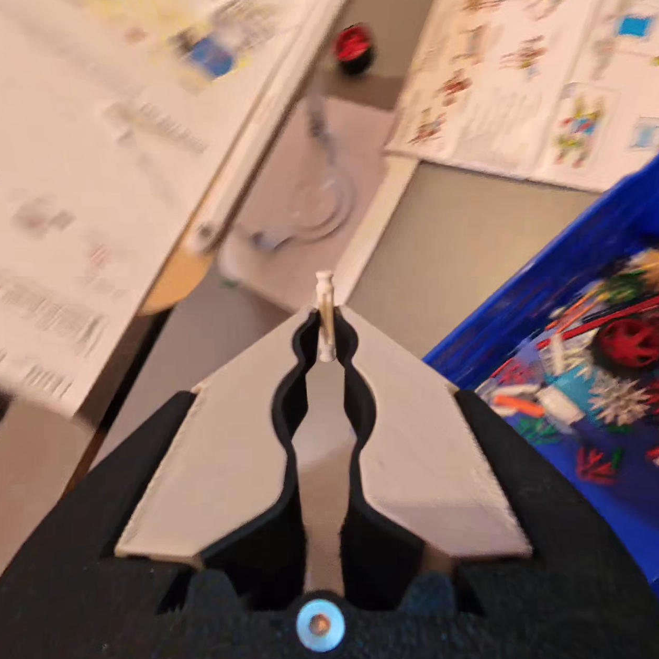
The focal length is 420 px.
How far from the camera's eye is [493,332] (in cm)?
31.9

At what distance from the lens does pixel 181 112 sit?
28.4 centimetres

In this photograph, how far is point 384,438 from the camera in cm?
8.2

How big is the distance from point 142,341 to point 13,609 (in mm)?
503

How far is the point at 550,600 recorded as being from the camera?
0.06m

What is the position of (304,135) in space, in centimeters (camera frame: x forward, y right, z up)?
(48.2, -2.8, 21.1)

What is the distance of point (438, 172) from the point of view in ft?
1.39

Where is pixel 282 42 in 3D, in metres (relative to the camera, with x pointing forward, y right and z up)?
(0.296, -0.031, 0.190)

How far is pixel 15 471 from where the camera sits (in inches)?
22.14

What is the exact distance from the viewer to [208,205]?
11.16 inches

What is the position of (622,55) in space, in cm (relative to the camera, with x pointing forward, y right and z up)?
(37.4, 24.8, 23.0)

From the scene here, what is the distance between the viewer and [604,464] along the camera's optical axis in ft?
1.02

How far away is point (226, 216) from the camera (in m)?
0.28
